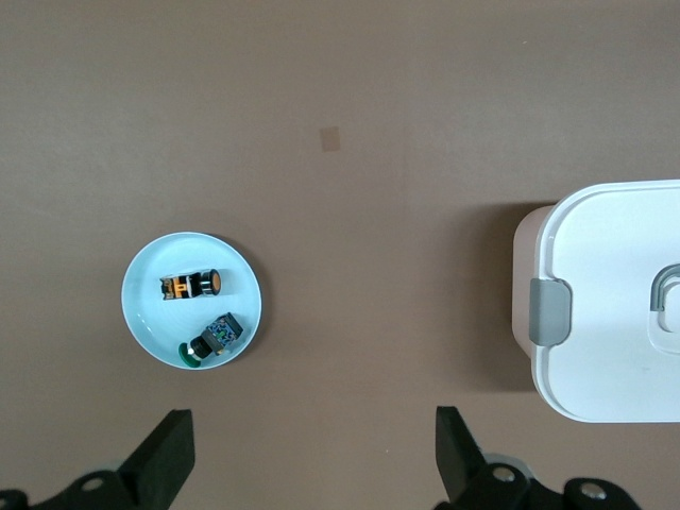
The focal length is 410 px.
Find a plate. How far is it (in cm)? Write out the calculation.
Location: (162, 324)
Endpoints: (121, 301), (260, 301)
Apparent size = 260 − 121 = 139 px
Actual size ≈ 18.5 cm
Depth = focal length × actual size / apparent size = 410 × 18.5 / 139 = 54.6 cm
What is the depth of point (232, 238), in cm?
54.3
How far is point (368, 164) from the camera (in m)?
0.524
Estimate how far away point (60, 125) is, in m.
0.526
